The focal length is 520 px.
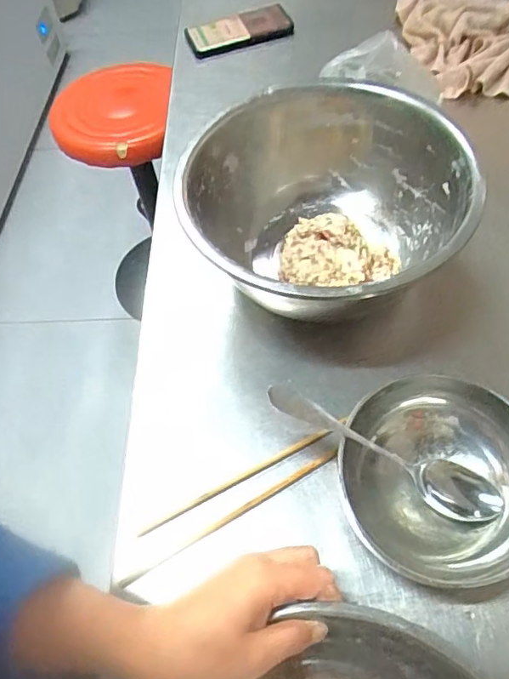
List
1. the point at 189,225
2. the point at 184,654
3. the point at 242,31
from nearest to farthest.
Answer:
the point at 184,654, the point at 189,225, the point at 242,31

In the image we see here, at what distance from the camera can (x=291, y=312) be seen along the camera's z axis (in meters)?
0.506

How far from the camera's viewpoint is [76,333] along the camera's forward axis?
58.96 inches

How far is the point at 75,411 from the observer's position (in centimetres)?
145.5

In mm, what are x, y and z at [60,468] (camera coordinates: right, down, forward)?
(-528, 351, 1423)

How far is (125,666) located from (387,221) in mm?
486

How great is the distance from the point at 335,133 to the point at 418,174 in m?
0.107

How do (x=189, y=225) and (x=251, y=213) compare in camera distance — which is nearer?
(x=189, y=225)

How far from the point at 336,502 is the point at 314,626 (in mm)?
125

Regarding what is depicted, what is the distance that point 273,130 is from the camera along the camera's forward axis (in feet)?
1.903

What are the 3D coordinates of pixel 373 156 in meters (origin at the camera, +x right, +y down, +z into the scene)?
(0.134, -0.205, 0.590)

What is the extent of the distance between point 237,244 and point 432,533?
350 millimetres

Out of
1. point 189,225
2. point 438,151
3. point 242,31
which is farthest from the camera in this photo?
point 242,31

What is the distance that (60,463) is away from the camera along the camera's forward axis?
4.677 feet

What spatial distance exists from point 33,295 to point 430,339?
1.317 m

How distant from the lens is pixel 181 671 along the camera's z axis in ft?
0.916

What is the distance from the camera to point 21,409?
1453 millimetres

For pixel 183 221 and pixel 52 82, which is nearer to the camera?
pixel 183 221

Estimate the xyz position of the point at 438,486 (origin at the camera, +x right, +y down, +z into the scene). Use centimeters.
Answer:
(14.5, 11.6, 41.2)

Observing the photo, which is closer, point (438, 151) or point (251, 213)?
point (438, 151)

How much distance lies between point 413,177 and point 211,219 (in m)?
0.223

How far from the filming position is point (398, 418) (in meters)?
0.425

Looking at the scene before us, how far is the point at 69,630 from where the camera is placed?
0.878 ft
